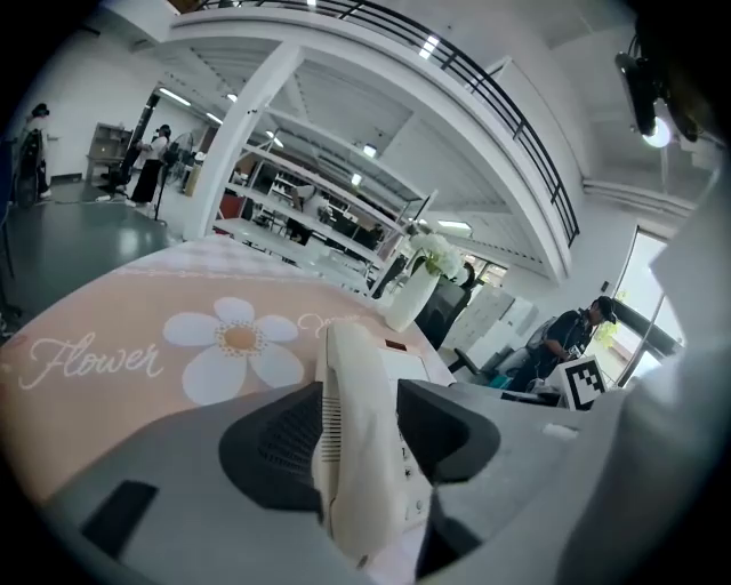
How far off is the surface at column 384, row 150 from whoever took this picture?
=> 2.66 meters.
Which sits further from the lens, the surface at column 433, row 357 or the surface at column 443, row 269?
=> The surface at column 433, row 357.
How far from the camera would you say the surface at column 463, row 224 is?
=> 3.19 meters.
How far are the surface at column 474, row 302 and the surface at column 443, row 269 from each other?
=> 4.00 meters.
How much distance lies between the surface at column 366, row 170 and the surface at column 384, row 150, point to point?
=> 1.57 meters.
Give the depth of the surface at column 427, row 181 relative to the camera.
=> 3.04 meters.
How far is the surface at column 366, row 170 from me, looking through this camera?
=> 1.77 meters.
